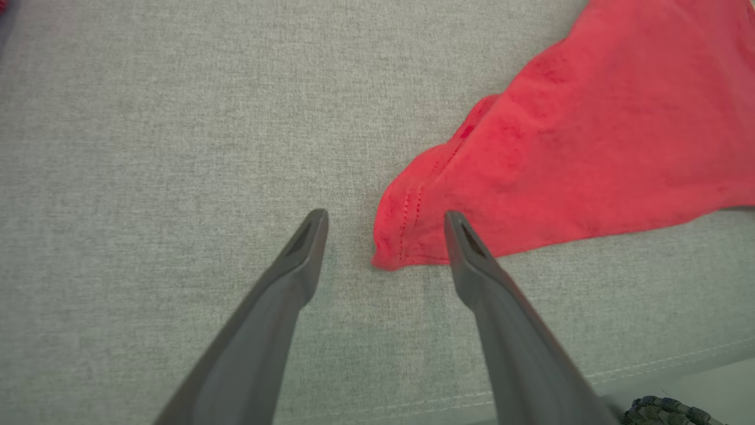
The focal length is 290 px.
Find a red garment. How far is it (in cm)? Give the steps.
Pixel: (606, 151)
Edges: (548, 49), (581, 238)
Apparent size = sqrt((581 - 548)^2 + (238 - 49)^2) = 192 px
Physical size: about 10.2 cm
Distance from the camera = focal length * physical size / apparent size = 290 * 10.2 / 192 = 15.4 cm
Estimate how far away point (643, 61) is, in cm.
16.6
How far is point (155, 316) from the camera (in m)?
0.121
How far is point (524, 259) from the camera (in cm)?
15.0
